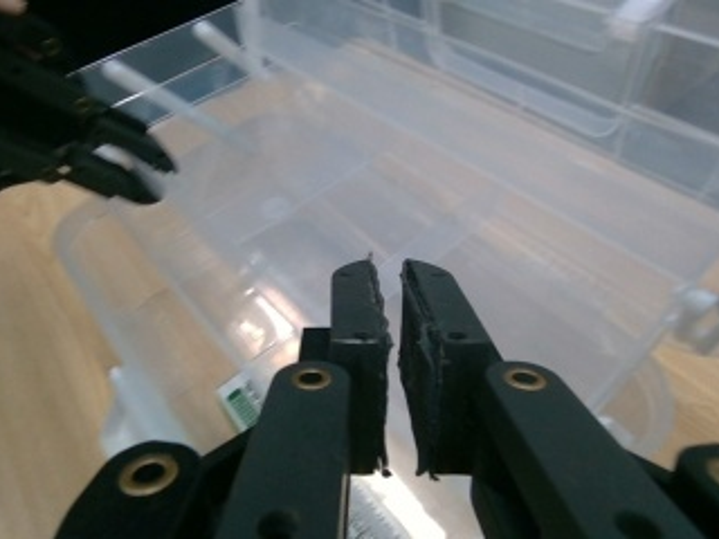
Which is at a greater distance from the camera, the surface at (95, 158) or the surface at (43, 335)? Answer in a sentence. Comparing the surface at (95, 158) with the surface at (43, 335), the object at greater depth is the surface at (43, 335).
For the surface at (142, 344) and the surface at (228, 389), which is farther from the camera? Answer in a sentence. Given the surface at (142, 344) and the surface at (228, 389), the farther one from the lens is the surface at (142, 344).
Tell me how far it is between the carton at (239, 398) and the surface at (142, 344). [cm] Answer in a sentence. Between the carton at (239, 398) and the surface at (142, 344), the distance is 16.6cm.
